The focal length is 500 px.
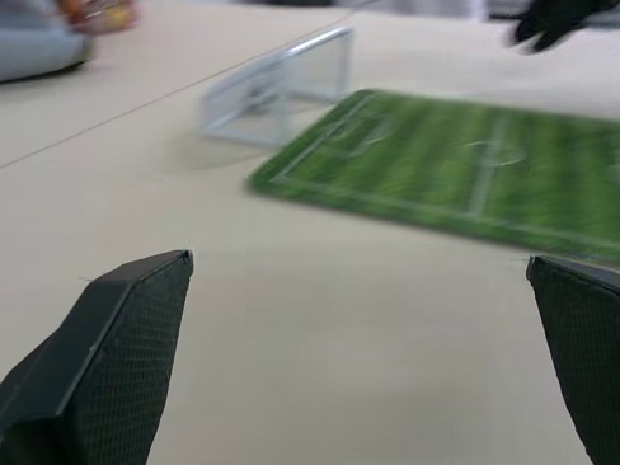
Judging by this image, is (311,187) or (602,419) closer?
(602,419)

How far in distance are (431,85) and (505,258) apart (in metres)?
0.258

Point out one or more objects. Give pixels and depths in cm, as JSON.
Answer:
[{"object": "mat", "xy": [492, 168], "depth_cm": 28.0}]

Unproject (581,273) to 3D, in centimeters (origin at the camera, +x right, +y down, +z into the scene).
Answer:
(4.7, 0.7, 8.4)

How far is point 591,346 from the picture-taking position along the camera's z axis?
0.077 meters

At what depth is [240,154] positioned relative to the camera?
0.312m

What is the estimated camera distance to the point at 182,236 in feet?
0.762

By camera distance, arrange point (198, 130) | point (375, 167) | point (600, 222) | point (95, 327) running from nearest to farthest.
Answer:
point (95, 327), point (600, 222), point (375, 167), point (198, 130)

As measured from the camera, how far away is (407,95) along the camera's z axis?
0.401 metres

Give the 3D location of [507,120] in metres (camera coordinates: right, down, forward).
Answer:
(0.139, -0.079, 0.349)

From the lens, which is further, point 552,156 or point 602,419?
point 552,156

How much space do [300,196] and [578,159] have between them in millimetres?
169

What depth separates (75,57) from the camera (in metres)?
0.438

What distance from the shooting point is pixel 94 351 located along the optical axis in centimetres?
6.3

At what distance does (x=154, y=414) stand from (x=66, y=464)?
0.069ft

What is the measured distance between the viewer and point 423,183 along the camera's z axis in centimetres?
26.6

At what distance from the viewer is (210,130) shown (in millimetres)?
342
